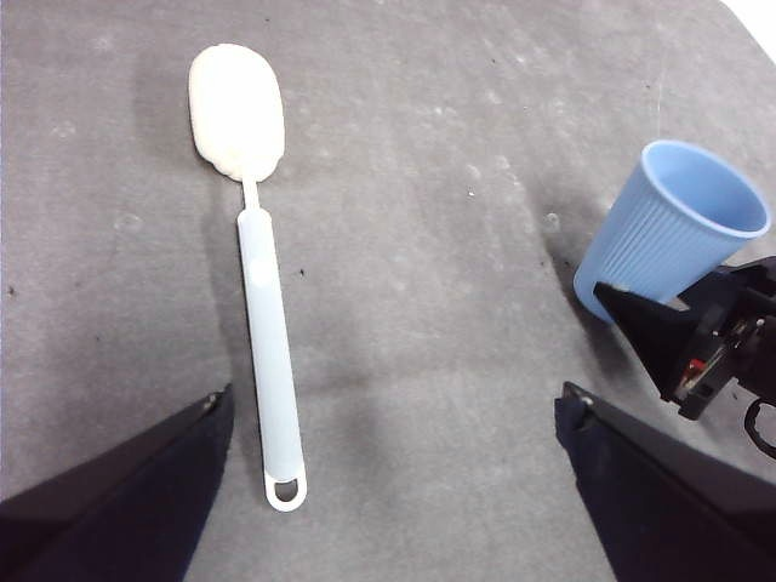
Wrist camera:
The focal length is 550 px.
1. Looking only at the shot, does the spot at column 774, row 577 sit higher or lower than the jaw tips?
The spot at column 774, row 577 is lower in the shot.
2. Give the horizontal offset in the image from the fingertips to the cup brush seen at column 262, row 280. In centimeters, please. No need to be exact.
It comes to 7 cm to the left.
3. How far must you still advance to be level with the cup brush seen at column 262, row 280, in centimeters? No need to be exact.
Approximately 17 cm.
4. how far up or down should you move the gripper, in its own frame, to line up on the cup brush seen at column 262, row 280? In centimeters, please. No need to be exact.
You'd move 3 cm down.
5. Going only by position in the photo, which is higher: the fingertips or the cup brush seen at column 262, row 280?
In the photo, the cup brush seen at column 262, row 280 appears higher than the fingertips.
